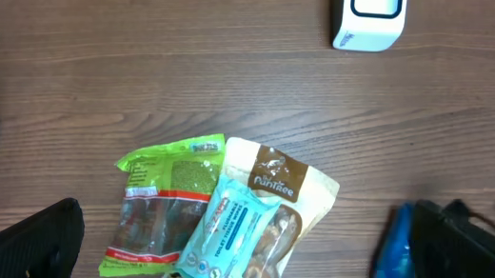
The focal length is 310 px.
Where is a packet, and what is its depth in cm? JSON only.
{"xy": [215, 257], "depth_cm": 33.6}
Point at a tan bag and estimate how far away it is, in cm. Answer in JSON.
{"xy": [257, 165], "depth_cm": 41.3}
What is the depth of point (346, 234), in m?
0.418
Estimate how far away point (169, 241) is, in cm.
35.4
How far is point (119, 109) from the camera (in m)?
0.440
